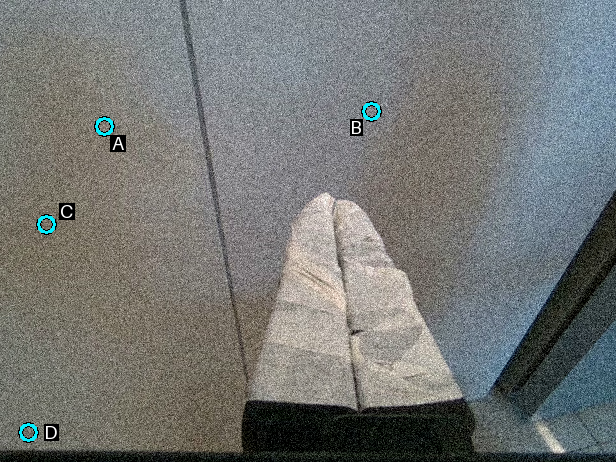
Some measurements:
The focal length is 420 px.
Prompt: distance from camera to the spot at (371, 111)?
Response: 15.3 inches

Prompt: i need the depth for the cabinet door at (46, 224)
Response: 14.8 inches

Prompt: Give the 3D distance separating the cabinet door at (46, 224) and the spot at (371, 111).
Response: 12.5 inches

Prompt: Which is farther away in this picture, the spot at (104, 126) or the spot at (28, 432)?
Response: The spot at (28, 432)

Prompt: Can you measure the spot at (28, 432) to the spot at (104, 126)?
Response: 20.6 inches

